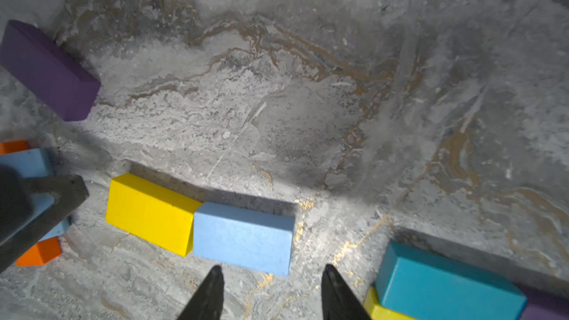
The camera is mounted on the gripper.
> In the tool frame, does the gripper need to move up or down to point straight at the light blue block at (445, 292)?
Down
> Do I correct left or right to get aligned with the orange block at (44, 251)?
Left
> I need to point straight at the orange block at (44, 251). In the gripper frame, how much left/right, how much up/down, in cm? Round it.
17 cm to the left / 5 cm down
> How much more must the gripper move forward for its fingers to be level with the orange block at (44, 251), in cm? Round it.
Roughly 6 cm
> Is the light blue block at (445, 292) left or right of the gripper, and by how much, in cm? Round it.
8 cm to the right
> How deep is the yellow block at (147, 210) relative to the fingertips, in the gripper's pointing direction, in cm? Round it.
Roughly 5 cm
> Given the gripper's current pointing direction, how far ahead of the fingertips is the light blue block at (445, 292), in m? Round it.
Roughly 0.01 m
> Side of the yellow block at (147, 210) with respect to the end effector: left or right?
Left
